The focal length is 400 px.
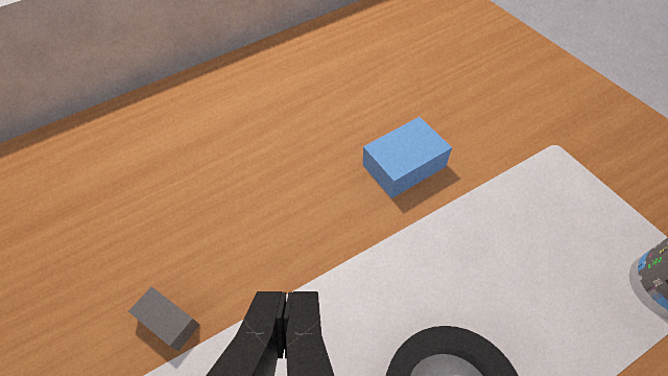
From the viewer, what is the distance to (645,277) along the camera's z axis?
14.73 inches

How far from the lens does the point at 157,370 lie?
368 millimetres

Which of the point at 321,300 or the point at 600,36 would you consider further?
the point at 600,36

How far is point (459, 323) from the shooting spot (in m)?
0.381

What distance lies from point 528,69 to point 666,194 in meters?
0.233

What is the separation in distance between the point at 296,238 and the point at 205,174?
146mm

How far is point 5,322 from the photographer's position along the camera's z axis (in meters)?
0.399

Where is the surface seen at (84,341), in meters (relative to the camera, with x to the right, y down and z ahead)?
(-0.240, 0.147, 0.386)

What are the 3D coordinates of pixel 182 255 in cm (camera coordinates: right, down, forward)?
(-16.3, 7.2, 43.2)

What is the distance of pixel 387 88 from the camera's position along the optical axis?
0.560 meters

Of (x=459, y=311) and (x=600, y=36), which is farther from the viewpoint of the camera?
(x=600, y=36)

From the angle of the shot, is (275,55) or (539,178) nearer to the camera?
(539,178)

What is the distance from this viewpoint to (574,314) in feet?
1.249

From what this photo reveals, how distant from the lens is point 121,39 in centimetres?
53.4

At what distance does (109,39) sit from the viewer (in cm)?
52.6

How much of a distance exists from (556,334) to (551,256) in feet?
0.261

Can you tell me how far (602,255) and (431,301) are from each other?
0.609ft
